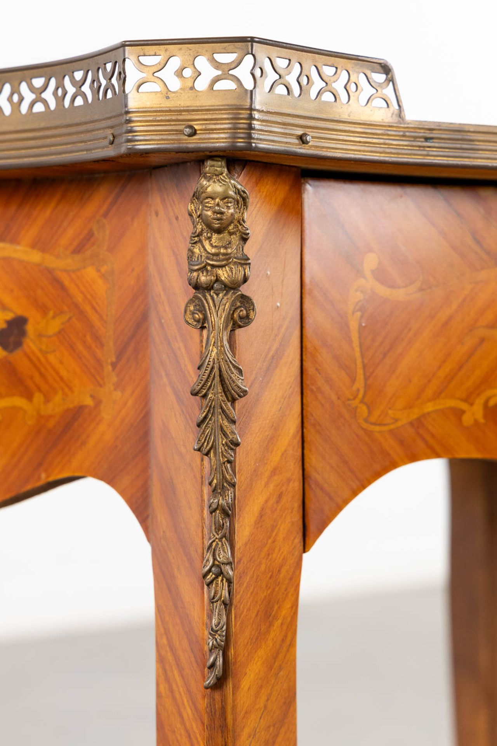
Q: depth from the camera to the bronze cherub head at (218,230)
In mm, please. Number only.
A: 463
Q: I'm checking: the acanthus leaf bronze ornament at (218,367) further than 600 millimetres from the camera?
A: No.
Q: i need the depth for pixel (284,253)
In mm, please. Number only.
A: 487
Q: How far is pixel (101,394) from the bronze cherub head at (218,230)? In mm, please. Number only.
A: 88
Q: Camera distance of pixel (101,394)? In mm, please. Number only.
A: 521
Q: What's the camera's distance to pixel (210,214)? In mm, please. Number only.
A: 460
